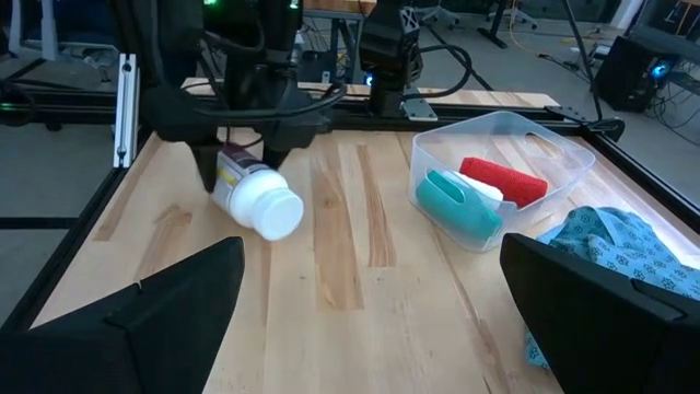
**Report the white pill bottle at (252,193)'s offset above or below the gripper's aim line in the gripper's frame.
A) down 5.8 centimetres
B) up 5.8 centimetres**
A

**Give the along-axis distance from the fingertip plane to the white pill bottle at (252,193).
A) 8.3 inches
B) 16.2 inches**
A

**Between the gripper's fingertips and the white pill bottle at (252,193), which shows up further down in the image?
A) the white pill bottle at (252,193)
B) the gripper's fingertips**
B

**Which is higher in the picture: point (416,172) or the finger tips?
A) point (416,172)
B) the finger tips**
A

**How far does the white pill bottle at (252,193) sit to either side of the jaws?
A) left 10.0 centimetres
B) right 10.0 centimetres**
A

